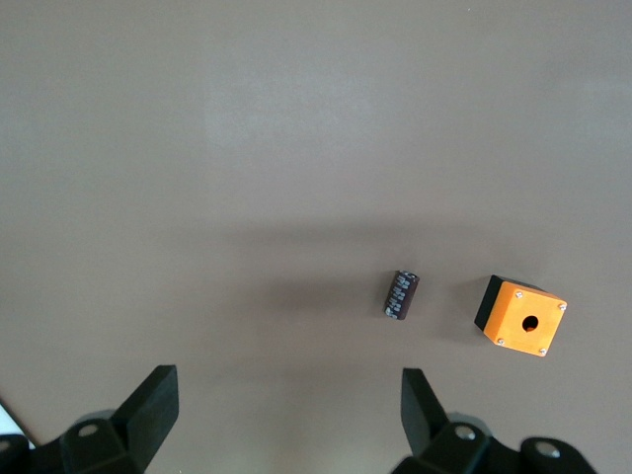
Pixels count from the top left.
The spot at pixel (277, 397) — depth? Reply in plain English. -> Around 55.9 cm.
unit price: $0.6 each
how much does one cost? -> $0.6
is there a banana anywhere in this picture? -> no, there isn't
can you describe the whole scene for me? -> a small dark cylinder that looks like a capacitor and an orange and black box with a round hole are sitting on a plain greyish surface. two black gripper fingers poke in from the bottom edge, and a bit of something pale shows in the lower left corner.
Need the farther of the spot at pixel (556, 363) and the orange cube located at (522, 316) from the camera. Reply in plain English. -> Looks like the spot at pixel (556, 363).
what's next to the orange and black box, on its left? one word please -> capacitor
